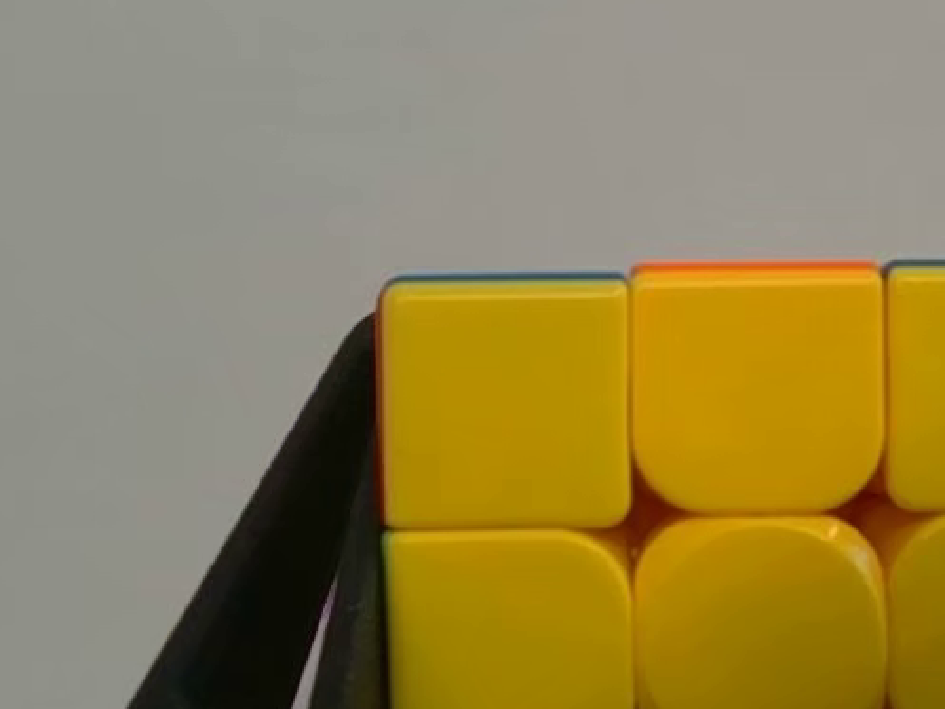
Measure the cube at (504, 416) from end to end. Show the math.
True span ≈ 2.0 cm
Endpoints: (504, 278), (504, 525)
Span in pixels = 525 - 278 = 247 px
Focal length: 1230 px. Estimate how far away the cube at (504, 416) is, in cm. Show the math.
Distance from the camera = focal length · true span / span in pixels = 1230 · 2.0 / 247 = 10.0 cm
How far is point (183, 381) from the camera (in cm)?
20.3
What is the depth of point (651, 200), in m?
0.211
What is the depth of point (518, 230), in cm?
21.0
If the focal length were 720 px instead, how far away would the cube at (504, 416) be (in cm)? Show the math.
Distance from the camera = focal length · true span / span in pixels = 720 · 2.0 / 247 = 5.8 cm
